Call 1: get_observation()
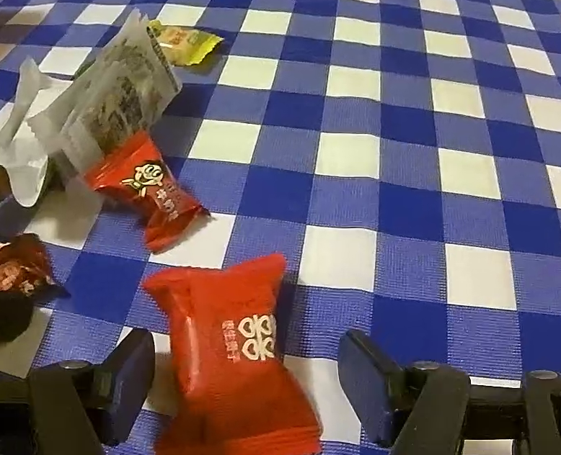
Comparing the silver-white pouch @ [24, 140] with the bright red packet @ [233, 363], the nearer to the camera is the bright red packet.
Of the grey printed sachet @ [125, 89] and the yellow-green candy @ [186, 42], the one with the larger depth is the yellow-green candy.
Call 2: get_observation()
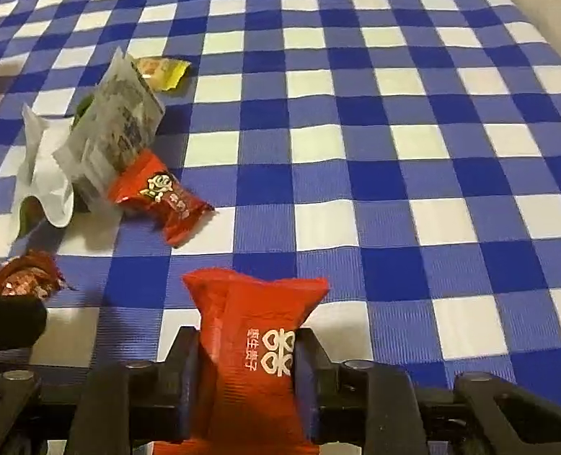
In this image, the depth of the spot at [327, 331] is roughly 20.8 centimetres.
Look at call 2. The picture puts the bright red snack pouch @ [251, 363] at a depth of 13.3 centimetres.
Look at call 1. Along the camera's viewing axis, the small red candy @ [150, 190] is 19.1 centimetres out.
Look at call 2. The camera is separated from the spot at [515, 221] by 24.1 centimetres.
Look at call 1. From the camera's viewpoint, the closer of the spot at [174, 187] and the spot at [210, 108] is the spot at [174, 187].
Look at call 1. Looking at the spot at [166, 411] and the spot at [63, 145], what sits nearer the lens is the spot at [166, 411].
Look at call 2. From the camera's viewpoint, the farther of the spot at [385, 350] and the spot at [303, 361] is the spot at [385, 350].
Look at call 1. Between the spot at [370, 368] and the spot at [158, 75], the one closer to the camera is the spot at [370, 368].
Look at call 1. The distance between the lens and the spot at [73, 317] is 17.8 centimetres.
